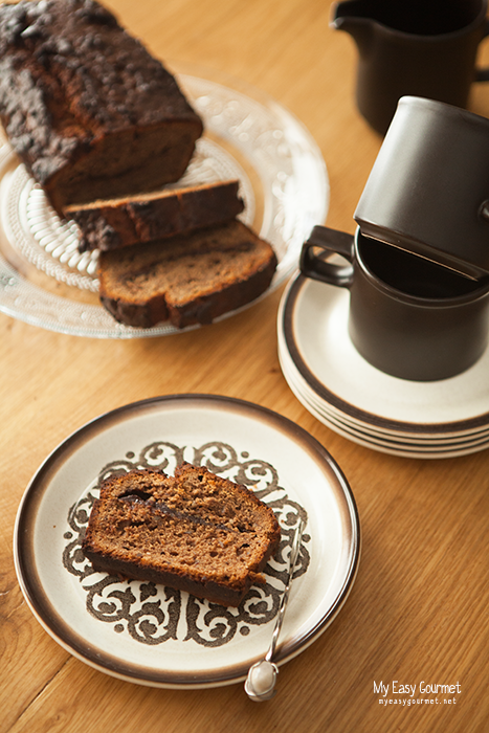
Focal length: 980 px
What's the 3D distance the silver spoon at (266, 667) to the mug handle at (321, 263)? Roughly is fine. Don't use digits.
Nine inches
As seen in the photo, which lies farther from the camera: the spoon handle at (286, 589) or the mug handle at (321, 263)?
The mug handle
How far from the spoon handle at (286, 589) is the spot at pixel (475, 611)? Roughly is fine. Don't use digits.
Four inches
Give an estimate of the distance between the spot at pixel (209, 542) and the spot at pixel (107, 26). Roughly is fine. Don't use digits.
Sixteen inches
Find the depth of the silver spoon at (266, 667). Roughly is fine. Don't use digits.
Nineteen inches
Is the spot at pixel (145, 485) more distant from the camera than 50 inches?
No
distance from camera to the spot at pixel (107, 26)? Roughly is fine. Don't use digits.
Twenty-eight inches
